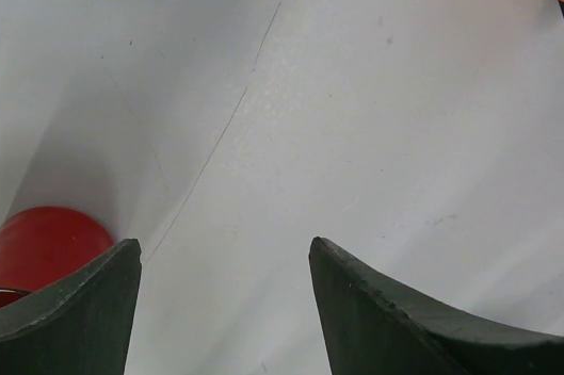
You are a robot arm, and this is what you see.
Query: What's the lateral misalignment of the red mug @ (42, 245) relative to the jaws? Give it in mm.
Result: left 102 millimetres
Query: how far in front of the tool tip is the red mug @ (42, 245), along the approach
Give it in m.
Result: approximately 0.043 metres
